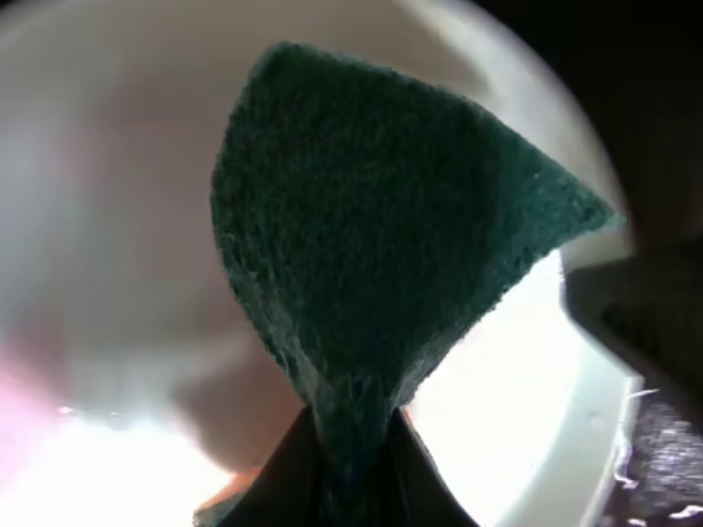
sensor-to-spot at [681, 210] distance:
0.16 metres
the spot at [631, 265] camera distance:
0.12 metres
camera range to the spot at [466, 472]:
0.14 metres
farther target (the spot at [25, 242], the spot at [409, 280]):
the spot at [25, 242]
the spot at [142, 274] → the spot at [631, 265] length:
0.12 metres
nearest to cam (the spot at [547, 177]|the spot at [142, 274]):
the spot at [547, 177]
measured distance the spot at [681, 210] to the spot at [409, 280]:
0.13 metres
